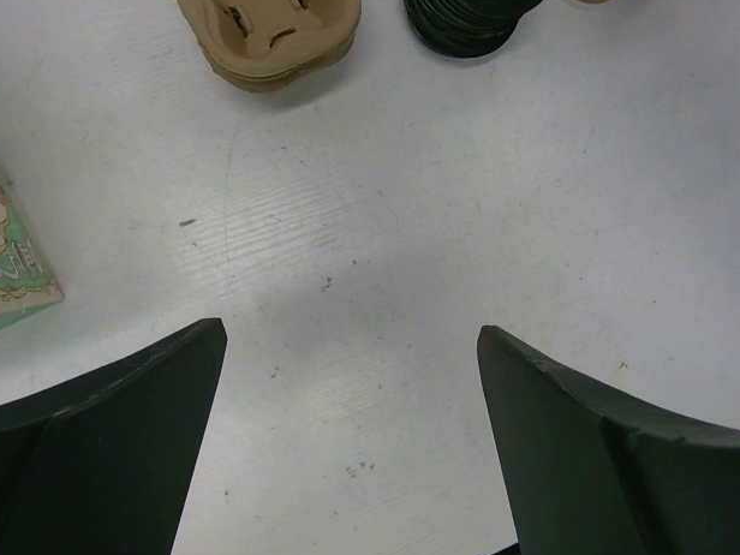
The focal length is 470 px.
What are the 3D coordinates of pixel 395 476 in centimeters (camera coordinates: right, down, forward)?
(2.1, 16.1, 38.1)

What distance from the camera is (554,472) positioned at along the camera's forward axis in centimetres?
9.0

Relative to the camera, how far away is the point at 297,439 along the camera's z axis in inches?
14.48

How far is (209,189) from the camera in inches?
13.76

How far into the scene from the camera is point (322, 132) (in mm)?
359

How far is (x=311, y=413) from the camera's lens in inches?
14.51

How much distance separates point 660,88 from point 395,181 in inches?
9.55

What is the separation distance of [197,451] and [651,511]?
11.1cm

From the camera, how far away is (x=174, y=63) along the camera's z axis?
0.34 m

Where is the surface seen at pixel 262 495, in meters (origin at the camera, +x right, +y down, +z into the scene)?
(-0.084, 0.171, 0.366)

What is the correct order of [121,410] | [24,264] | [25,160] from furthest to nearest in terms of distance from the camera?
[25,160], [24,264], [121,410]

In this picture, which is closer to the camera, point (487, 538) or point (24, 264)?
point (24, 264)

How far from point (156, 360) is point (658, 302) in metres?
0.42

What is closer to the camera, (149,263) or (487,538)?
(149,263)

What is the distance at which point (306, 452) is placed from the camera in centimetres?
37.0

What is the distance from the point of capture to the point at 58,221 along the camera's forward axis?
0.34m

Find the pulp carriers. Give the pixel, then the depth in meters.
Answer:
[273,34], 0.319 meters

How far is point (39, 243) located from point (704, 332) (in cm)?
54.5
